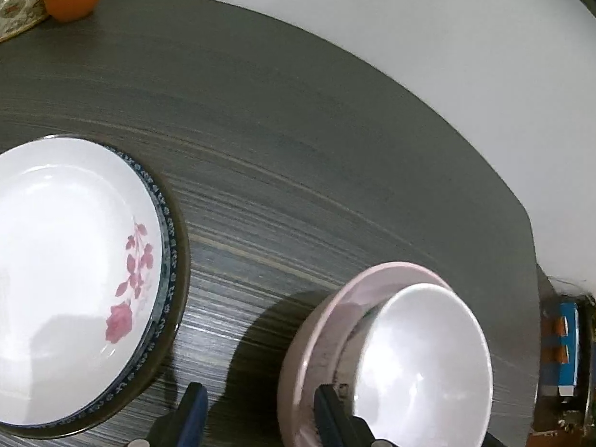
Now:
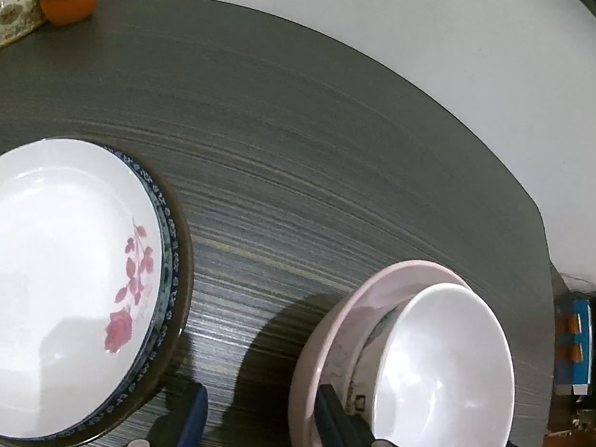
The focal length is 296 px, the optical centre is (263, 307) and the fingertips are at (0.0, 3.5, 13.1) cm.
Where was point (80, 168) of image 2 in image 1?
[82, 167]
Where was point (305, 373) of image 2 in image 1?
[292, 366]
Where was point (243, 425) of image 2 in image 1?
[233, 414]
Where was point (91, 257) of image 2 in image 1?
[91, 254]
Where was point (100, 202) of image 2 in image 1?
[101, 201]
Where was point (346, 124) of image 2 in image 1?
[339, 128]
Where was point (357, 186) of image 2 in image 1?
[347, 188]
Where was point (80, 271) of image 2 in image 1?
[80, 267]
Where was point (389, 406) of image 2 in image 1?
[372, 397]
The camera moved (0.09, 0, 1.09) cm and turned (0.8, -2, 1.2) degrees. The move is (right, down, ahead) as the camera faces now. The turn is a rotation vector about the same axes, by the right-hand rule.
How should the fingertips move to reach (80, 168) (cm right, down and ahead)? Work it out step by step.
Same point in image 1: (82, 167)
Lens distortion: large, but it has little effect on this depth
Corrected for the turn = (82, 167) rotated by (-0.8, 2, -1.2) degrees = (94, 178)
Disparity in x = 94 - 80 = 14 px
Pixels from centre = 94 - 263 = -169 px
Depth = (focal length * move right - pixels from centre * move ahead) / disparity = (296 * 0.09 - (-169) * 1.09) / 14 = (26.64 - (-184.21)) / 14 = 210.85 / 14 = 15.1 cm
Right of the camera ≈ -12.1 cm
Down from the camera ≈ -9.2 cm
Offset = (right, down, depth) - fingertips = (-12.1, -9.2, 15.1) - (0.0, 3.5, 13.1) = (-12.1, -12.7, 2.0) cm
Would the fingertips close on that exact spot? no
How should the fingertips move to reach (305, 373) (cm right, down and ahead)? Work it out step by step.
Same point in image 1: (292, 366)
Lens distortion: small
Corrected for the turn = (292, 366) rotated by (-0.8, 2, -1.2) degrees = (304, 370)
Disparity in y = 370 - 373 = -3 px, too small to triangulate
Depth ≈ 11.8 cm
Right of the camera = (x - centre x) * depth / focal length = (305 - 263) * 11.8 / 296 = 1.7 cm
Down from the camera = (y - centre y) * depth / focal length = (373 - 307) * 11.8 / 296 = 2.6 cm
Offset = (right, down, depth) - fingertips = (1.7, 2.6, 11.8) - (0.0, 3.5, 13.1) = (1.7, -0.9, -1.3) cm
Would the fingertips close on that exact spot? maybe
